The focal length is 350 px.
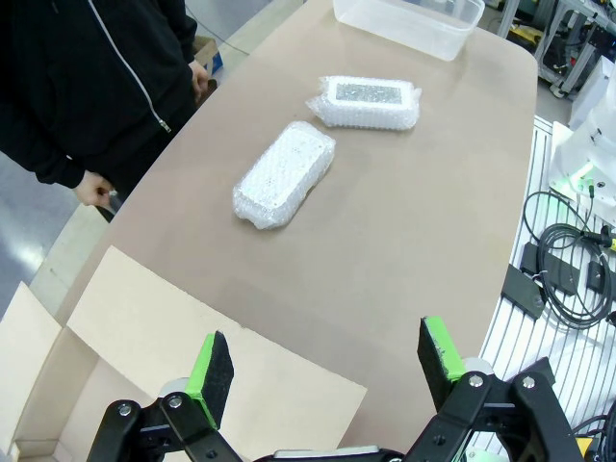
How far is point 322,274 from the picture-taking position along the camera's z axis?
475 mm

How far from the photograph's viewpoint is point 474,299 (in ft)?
1.473

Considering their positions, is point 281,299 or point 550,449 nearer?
point 550,449

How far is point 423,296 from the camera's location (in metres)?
0.455

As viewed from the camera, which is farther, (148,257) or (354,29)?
(354,29)

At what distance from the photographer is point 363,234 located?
0.495 metres

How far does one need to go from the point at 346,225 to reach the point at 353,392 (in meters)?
0.251

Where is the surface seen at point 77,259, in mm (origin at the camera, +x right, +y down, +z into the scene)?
(-1146, 125, 1479)

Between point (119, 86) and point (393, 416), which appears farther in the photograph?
point (119, 86)

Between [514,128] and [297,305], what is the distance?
1.705 feet

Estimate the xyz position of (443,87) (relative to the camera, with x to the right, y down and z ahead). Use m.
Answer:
(0.270, -0.290, 0.609)

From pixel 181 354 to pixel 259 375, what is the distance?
0.283ft

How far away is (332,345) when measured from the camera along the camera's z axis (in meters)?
0.437

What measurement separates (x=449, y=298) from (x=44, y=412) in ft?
1.964

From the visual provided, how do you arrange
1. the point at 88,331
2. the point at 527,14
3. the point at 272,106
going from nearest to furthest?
the point at 88,331 → the point at 272,106 → the point at 527,14

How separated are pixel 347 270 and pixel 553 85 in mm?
2314

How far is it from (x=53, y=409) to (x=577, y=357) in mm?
935

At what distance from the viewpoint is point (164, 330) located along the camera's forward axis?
1.132ft

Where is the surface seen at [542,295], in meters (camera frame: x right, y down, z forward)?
(0.464, 0.119, 0.568)

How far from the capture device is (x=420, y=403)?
1.310 ft

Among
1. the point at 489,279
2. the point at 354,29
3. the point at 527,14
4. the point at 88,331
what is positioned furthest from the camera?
the point at 527,14

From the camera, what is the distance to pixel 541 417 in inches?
2.79

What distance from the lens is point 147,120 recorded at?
0.628 meters
